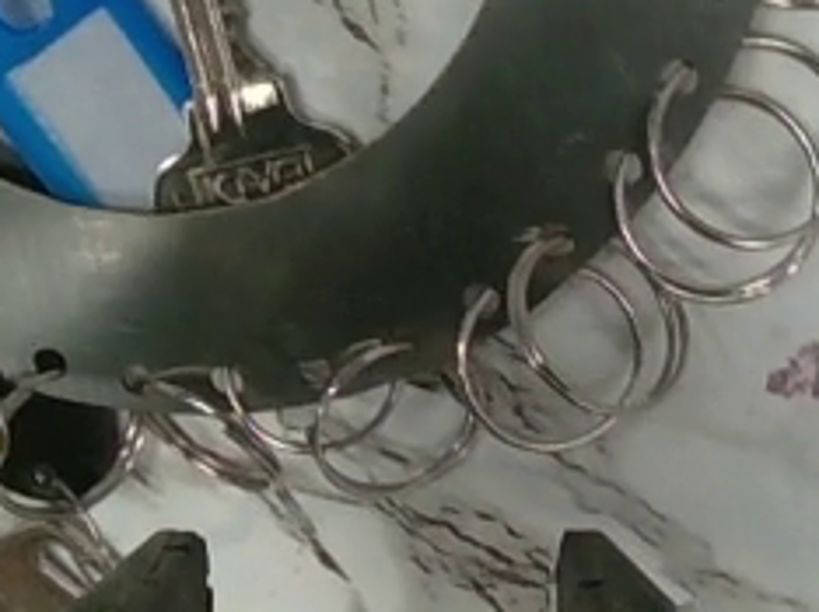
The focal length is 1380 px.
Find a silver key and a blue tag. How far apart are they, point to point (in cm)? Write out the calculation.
Silver key: at (257, 148), depth: about 16.1 cm
Blue tag: at (85, 127), depth: about 16.3 cm
Offset across the image: about 2.1 cm
Depth offset = 16.3 - 16.1 = 0.2 cm
Distance = sqrt(offset across the image^2 + depth offset^2) = sqrt(2.1^2 + 0.2^2) = 2.1 cm
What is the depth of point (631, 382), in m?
0.17
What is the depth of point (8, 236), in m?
0.17
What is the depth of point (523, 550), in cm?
18.7
